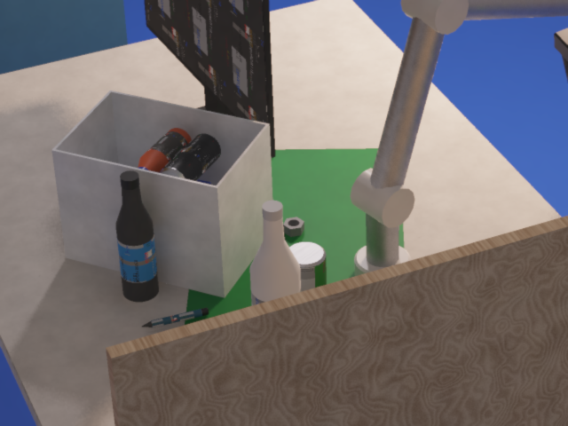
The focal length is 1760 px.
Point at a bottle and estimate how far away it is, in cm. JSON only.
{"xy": [136, 243], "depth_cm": 281.8}
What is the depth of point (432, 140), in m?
3.25
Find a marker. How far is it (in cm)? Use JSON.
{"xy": [177, 318], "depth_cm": 283.3}
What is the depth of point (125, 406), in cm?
198.8
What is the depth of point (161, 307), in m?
2.87
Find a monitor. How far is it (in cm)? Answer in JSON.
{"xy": [222, 52], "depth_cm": 306.9}
